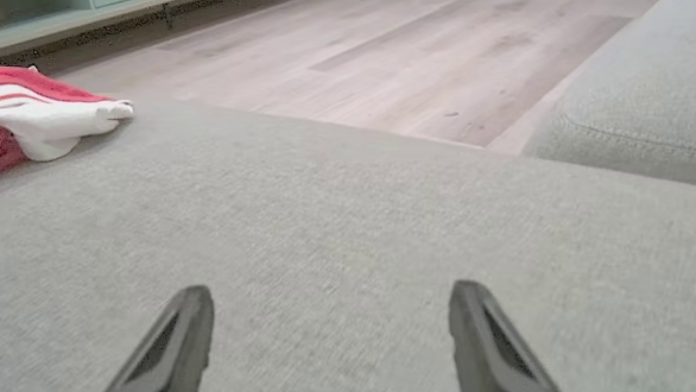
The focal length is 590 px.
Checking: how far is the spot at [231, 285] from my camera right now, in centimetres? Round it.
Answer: 23 cm
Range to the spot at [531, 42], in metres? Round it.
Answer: 1.91 m
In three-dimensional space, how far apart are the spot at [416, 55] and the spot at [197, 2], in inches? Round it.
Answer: 58 in
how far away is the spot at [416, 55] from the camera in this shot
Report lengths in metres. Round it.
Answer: 1.89 m
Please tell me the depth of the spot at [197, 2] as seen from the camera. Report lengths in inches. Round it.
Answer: 115 in
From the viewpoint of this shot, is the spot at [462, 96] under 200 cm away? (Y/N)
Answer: Y
